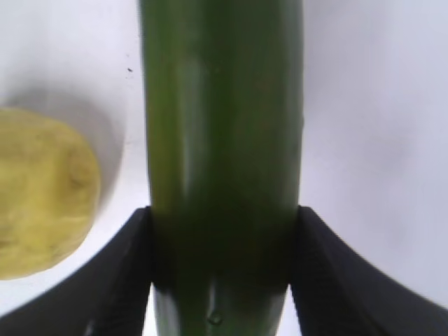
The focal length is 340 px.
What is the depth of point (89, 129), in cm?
18.0
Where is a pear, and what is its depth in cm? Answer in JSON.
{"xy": [42, 197], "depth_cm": 13.1}
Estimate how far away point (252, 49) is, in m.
0.085
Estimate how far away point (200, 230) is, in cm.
9.5
